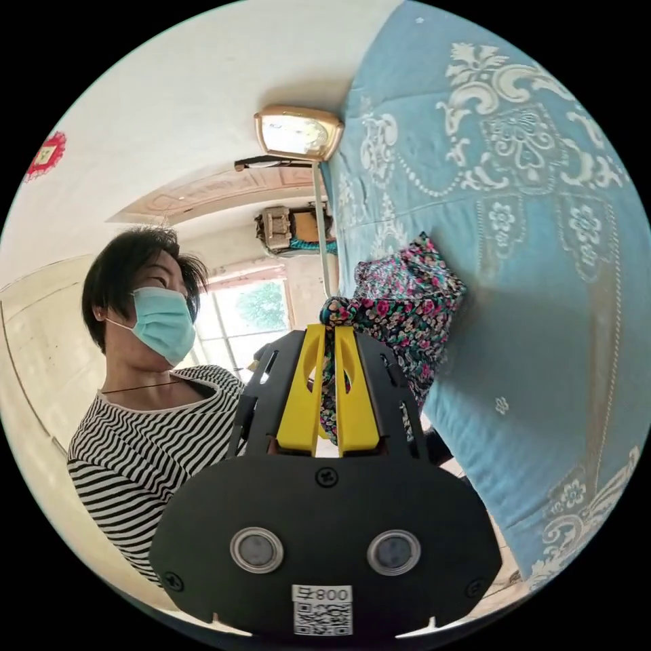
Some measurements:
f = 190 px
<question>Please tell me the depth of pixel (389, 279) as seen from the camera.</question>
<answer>Approximately 0.46m.</answer>
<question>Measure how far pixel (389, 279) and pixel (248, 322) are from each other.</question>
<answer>Approximately 3.17m.</answer>
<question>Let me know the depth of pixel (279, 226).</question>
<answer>Approximately 1.87m.</answer>
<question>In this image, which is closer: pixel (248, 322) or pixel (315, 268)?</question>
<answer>Pixel (315, 268).</answer>
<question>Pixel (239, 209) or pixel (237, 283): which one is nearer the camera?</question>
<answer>Pixel (239, 209).</answer>
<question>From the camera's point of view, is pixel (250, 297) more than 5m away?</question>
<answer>No.</answer>
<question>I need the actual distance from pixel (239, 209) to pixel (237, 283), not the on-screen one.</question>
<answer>Approximately 1.31m.</answer>
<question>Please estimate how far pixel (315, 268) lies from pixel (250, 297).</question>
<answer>Approximately 1.18m.</answer>
